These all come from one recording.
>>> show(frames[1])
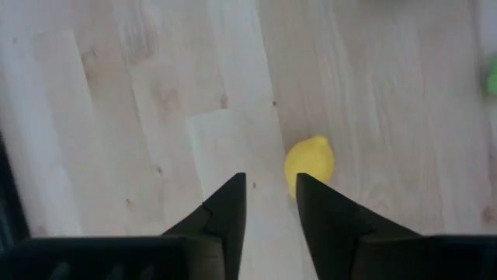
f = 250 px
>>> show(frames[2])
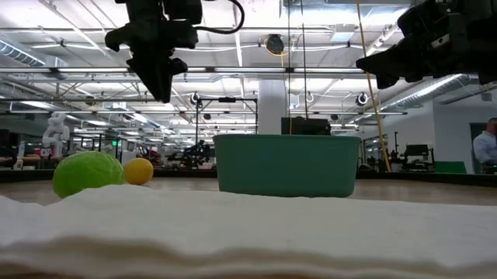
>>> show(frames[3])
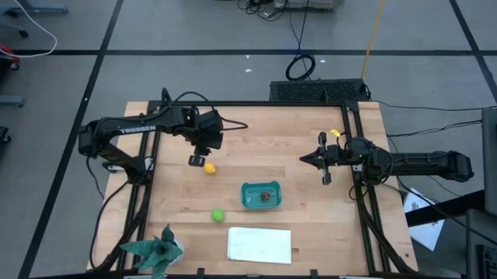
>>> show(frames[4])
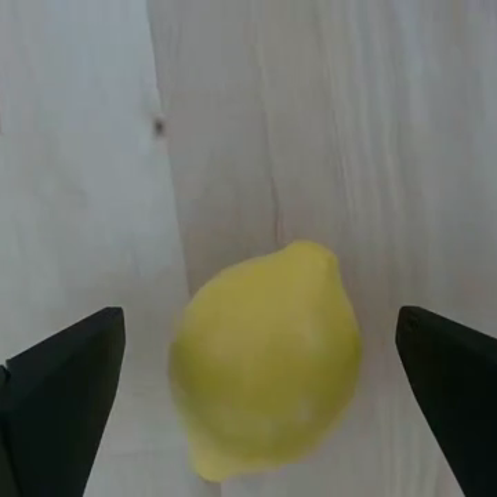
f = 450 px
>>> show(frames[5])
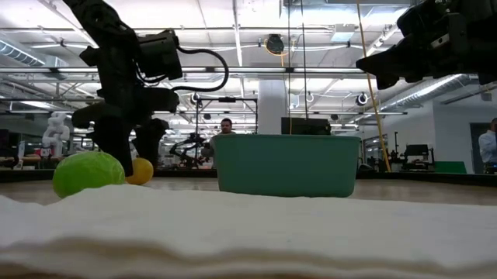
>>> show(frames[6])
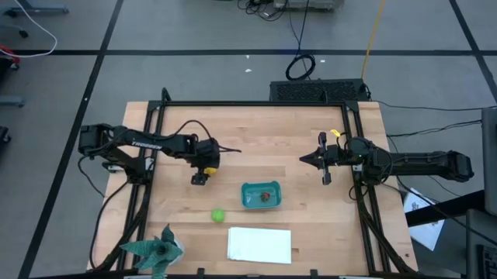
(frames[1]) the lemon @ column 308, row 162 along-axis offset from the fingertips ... 9.7 cm
